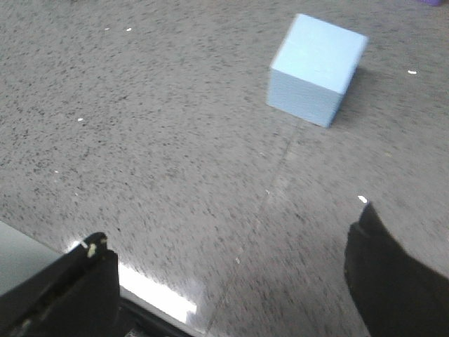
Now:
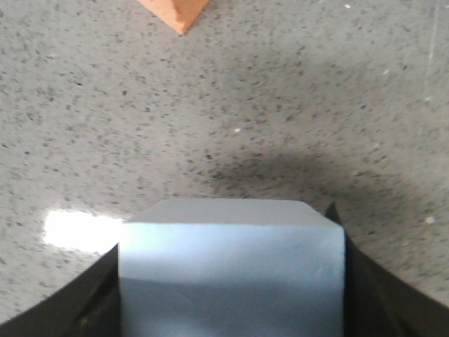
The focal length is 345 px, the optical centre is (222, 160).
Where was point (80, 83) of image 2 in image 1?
out of view
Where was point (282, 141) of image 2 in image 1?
[254, 41]
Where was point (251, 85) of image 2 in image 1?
[246, 13]
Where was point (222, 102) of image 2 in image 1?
[228, 17]
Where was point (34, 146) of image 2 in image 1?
[125, 16]
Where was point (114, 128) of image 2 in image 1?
[167, 17]
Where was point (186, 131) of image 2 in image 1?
[204, 26]
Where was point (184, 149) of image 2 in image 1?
[200, 34]
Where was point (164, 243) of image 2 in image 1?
out of view
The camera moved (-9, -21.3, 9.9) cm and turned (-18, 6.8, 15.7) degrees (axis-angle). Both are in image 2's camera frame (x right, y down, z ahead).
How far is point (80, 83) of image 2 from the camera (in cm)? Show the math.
Same point in image 1: out of view, so can't triangulate
Depth by eye ≈ 20.2 cm
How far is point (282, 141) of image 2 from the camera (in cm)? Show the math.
Same point in image 1: (254, 41)
Lens distortion: small
With the camera's turn undone = (254, 41) rotated by (18, -6.8, -15.7) degrees = (159, -99)
Disparity in y = -99 - 141 = -240 px
Pixels from centre = -99 - 160 = -259 px
Depth = (focal length * move down - pixels from centre * move ahead) / disparity = (345 * (-21.3) - (-259) * 9.9) / (-240) = (-7348.5 - (-2564.1)) / (-240) = -4784.4 / (-240) = 19.9 cm
